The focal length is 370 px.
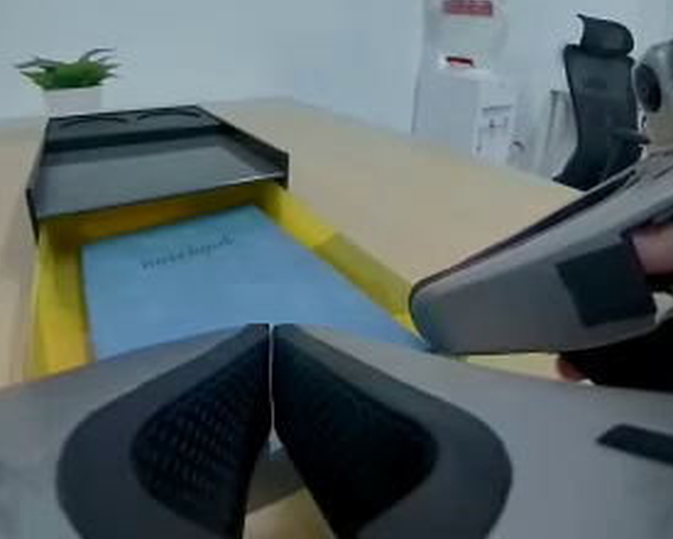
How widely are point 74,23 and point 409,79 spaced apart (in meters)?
1.153

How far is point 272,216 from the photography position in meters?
0.306

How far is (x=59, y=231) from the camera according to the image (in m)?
0.239

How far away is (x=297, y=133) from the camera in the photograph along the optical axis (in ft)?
2.121

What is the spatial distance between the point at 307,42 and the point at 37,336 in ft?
3.530

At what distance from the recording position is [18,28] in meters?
0.507

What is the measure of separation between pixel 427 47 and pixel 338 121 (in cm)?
77.8

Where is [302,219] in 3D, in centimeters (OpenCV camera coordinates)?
(-2.6, -3.8, 28.3)

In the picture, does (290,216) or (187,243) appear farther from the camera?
(290,216)

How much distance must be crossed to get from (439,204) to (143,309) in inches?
13.27

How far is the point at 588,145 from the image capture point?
1.367 meters

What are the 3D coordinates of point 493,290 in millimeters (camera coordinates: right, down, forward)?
(45, 7, 111)

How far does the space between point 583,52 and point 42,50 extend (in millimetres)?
1900

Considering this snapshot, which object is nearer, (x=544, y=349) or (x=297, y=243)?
(x=544, y=349)

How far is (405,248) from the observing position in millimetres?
339

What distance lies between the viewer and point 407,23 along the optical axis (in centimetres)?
114.4

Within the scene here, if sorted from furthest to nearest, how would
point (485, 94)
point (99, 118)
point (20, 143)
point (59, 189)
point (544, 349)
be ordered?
point (485, 94) → point (20, 143) → point (99, 118) → point (59, 189) → point (544, 349)

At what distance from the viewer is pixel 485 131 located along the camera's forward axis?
1.260 m

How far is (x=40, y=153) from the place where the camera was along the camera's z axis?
24.1 centimetres

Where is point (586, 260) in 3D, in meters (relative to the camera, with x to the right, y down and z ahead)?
(0.063, 0.001, 0.091)

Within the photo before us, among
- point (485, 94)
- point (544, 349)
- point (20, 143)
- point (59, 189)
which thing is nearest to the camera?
point (544, 349)

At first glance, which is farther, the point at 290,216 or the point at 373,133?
the point at 373,133

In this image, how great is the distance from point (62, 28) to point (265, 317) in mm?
875
